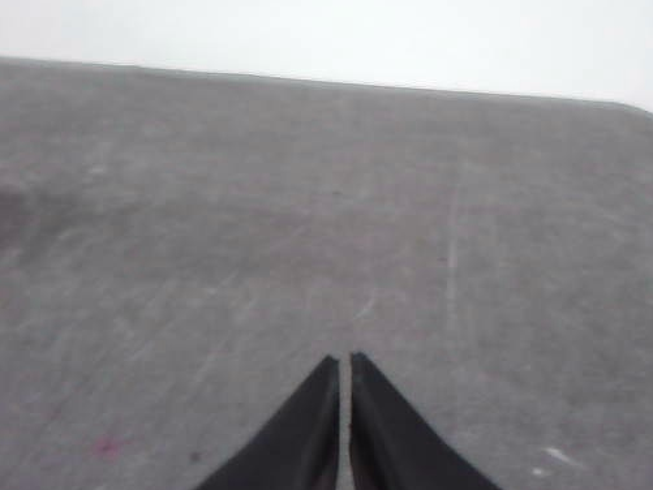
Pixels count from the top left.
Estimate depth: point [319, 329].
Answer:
320 mm or so.
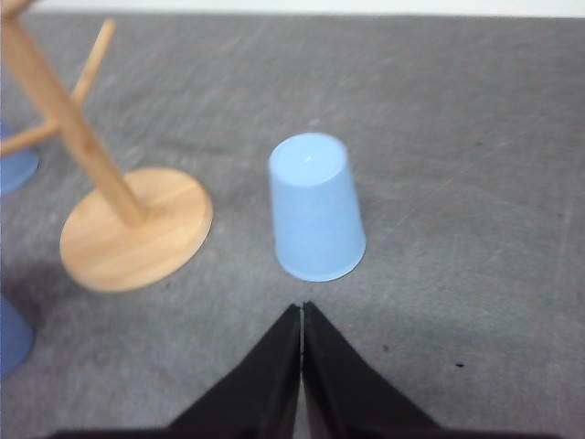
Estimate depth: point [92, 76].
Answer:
332 mm or so.
